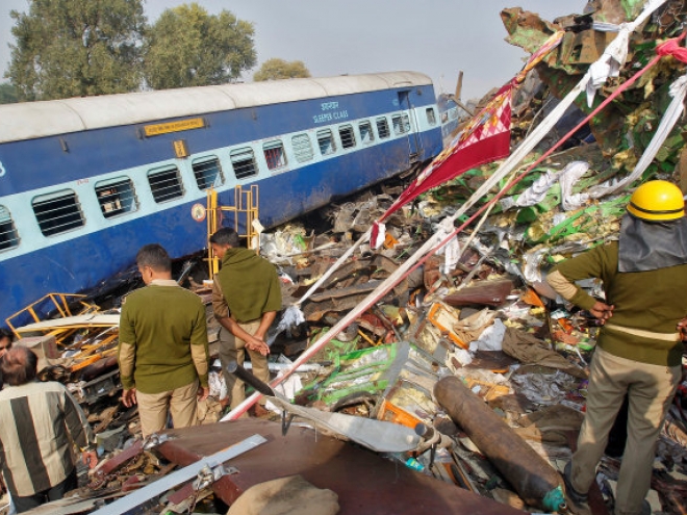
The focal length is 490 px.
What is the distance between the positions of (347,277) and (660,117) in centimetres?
441

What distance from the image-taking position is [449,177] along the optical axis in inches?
218

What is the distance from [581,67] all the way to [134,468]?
7.33 meters

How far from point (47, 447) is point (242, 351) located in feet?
5.48

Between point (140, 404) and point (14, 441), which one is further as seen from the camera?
point (140, 404)

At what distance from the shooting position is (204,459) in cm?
203

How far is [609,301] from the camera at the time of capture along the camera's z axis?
9.08 feet

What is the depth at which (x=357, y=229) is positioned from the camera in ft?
34.7

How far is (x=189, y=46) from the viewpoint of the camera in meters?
33.6

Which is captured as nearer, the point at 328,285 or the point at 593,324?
the point at 593,324

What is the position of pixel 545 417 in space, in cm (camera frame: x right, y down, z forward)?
(160, 126, 383)

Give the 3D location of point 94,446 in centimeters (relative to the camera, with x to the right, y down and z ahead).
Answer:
(-247, 188, 491)

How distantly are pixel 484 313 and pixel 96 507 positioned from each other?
477 cm

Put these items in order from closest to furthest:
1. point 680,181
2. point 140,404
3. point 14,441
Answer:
1. point 14,441
2. point 140,404
3. point 680,181

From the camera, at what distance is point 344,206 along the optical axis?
1221 cm

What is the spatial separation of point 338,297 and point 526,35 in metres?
5.00

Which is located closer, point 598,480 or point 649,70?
point 598,480

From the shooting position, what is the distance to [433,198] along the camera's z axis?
828cm

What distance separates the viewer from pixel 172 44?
33.5 meters

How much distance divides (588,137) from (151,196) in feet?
25.1

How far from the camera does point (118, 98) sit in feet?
27.0

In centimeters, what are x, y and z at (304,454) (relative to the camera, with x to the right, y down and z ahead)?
(-17, 87, 216)

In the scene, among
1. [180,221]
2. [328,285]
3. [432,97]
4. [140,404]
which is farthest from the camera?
[432,97]
